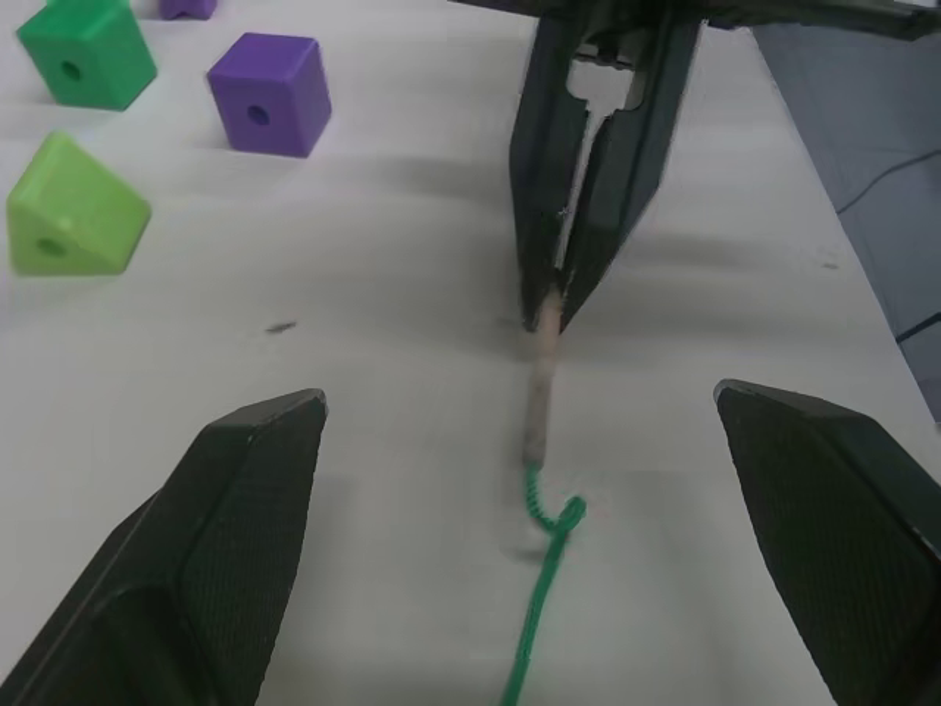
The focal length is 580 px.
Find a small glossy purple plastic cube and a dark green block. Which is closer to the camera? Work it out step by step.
Small glossy purple plastic cube: at (269, 81), depth ≈ 18.4 cm
Dark green block: at (86, 44), depth ≈ 20.4 cm
Compare the depths: 18.4 < 20.4
Answer: small glossy purple plastic cube
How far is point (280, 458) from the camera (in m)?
0.080
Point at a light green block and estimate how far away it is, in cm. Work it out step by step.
Pixel: (77, 221)
Endpoints: (39, 274), (108, 169)
Size in pixels = √((108 - 39)² + (274 - 169)²) = 126 px
True size ≈ 3.7 cm
Distance = focal length × true size / size in pixels = 580 × 3.7 / 126 = 17.0 cm
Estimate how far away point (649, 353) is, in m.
0.148
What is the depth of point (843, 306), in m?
0.160
